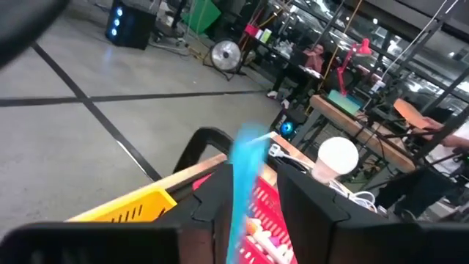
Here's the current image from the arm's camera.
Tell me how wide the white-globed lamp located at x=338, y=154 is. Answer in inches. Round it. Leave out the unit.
3

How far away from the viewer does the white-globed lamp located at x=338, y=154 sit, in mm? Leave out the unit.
351

